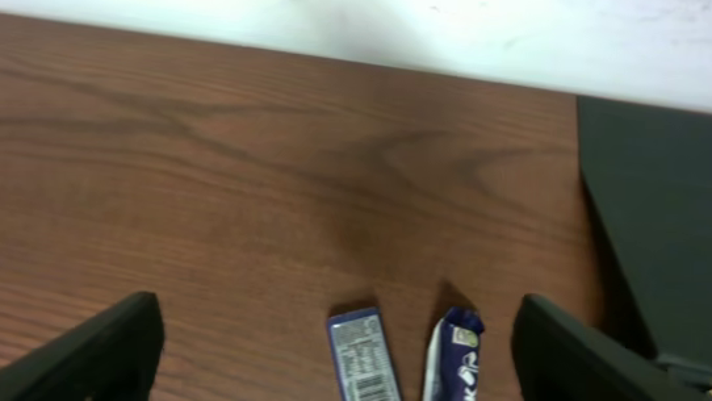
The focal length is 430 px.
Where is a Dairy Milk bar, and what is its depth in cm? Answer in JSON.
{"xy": [455, 355], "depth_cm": 28.9}
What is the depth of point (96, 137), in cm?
40.2
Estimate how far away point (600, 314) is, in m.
0.32
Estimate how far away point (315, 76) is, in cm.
42.7
